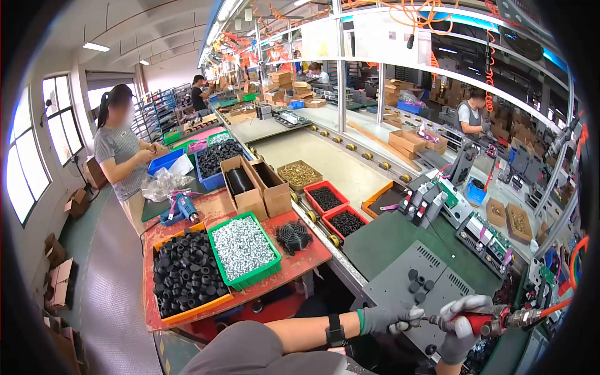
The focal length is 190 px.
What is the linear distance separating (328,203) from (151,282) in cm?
81.4

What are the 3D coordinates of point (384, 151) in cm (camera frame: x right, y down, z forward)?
(50.7, -21.1, 105.7)

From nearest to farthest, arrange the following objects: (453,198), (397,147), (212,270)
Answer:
1. (212,270)
2. (453,198)
3. (397,147)

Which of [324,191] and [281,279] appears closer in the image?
[281,279]

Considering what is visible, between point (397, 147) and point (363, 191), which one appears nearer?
point (363, 191)

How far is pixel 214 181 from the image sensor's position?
2.786 ft

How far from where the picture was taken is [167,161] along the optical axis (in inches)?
41.37

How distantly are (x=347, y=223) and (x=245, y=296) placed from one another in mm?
440

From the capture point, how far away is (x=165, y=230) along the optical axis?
2.279 ft

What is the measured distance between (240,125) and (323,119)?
29.19 inches

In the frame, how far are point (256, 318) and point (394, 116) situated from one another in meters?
2.086

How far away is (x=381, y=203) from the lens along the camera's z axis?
33.04 inches

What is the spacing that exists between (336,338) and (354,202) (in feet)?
2.105

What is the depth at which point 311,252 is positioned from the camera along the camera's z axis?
23.21 inches

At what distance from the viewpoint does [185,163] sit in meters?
1.031

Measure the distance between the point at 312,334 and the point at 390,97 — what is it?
2375 mm

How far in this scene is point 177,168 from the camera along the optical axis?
1.029 meters

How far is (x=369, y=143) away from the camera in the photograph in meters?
1.151

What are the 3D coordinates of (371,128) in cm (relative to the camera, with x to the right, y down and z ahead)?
(60.0, -48.6, 147.8)

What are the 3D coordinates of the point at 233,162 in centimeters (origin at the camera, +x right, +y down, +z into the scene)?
(-31.7, -11.4, 87.4)

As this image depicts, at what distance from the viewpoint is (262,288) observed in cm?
50.0

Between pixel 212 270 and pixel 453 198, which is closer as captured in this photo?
pixel 212 270

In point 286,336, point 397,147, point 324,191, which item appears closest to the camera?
point 286,336
